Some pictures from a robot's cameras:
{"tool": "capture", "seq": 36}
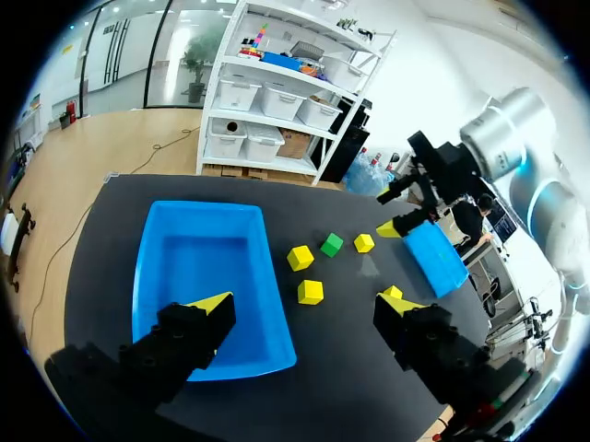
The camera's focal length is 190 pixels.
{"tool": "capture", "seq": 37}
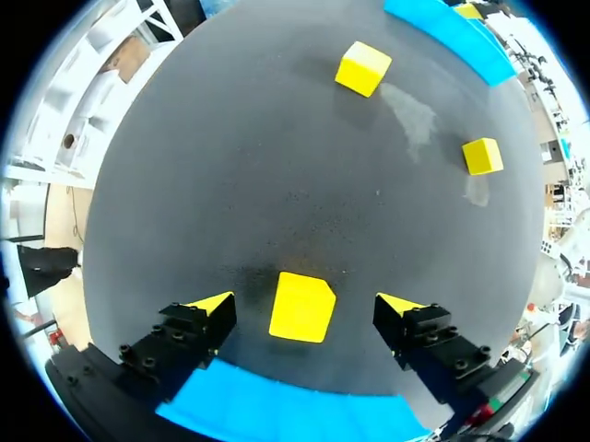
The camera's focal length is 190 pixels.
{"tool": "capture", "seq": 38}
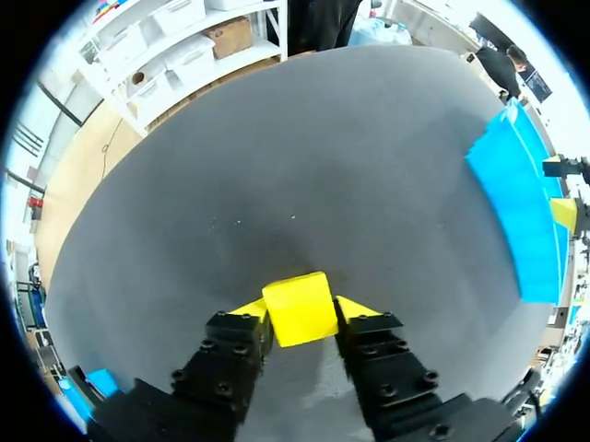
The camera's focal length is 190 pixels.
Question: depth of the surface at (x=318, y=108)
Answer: Around 13.6 centimeters

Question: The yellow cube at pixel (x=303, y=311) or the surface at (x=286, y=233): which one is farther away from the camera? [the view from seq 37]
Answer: The surface at (x=286, y=233)

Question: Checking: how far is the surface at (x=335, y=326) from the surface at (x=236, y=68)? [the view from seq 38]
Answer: Around 143.3 centimeters

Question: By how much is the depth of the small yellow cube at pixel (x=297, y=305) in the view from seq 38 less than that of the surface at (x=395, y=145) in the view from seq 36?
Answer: 233.9 centimeters

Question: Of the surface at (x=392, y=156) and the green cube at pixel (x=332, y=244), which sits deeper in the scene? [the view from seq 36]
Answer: The surface at (x=392, y=156)

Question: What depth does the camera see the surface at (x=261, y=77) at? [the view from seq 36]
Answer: Around 130.2 centimeters

